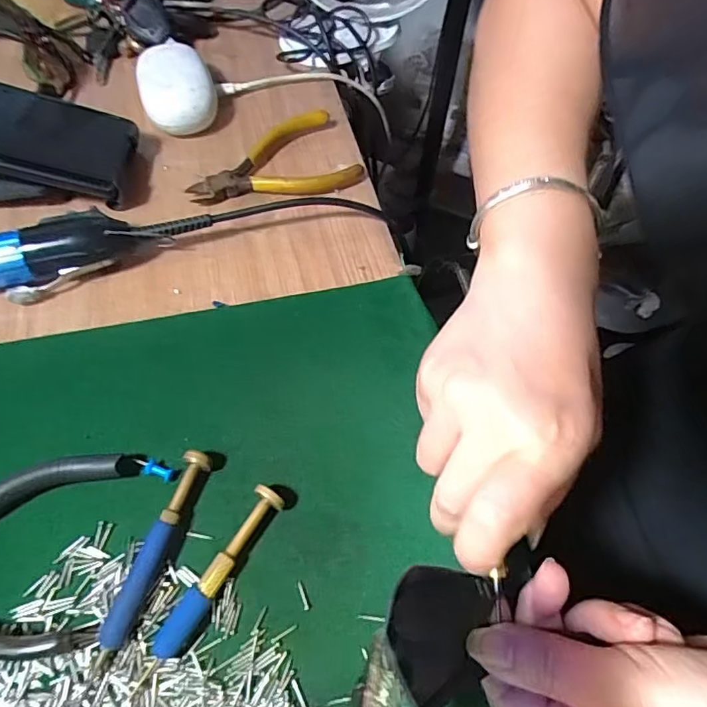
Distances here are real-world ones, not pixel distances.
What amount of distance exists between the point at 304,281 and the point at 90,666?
0.22 metres

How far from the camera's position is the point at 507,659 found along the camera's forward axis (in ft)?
0.64

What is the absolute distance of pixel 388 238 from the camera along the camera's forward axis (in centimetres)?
34.7

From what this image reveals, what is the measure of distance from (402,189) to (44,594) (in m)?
1.27

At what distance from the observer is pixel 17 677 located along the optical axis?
0.707ft

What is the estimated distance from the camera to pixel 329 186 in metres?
0.37

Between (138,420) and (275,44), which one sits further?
(275,44)

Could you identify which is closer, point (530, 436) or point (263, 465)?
point (530, 436)

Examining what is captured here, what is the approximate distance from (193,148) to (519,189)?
27.1 cm

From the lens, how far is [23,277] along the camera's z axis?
311 mm

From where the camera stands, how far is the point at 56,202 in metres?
0.36

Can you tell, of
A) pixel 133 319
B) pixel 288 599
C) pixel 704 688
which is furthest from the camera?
pixel 133 319

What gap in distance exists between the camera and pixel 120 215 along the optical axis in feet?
1.17

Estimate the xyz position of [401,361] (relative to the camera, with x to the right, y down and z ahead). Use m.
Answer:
(0.027, 0.005, 0.296)

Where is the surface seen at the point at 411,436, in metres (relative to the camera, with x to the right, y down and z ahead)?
(0.030, 0.043, 0.272)

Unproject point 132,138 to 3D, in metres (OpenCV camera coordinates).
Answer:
(-0.157, -0.153, 0.367)

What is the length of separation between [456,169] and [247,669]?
54.55 inches

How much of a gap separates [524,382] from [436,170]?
1312mm

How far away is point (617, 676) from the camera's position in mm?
174

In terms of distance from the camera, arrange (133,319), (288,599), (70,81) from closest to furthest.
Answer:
(288,599)
(133,319)
(70,81)

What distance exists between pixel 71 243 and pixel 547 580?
1.004 ft

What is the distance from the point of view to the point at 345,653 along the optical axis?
0.22 metres

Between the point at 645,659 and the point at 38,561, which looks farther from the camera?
the point at 38,561
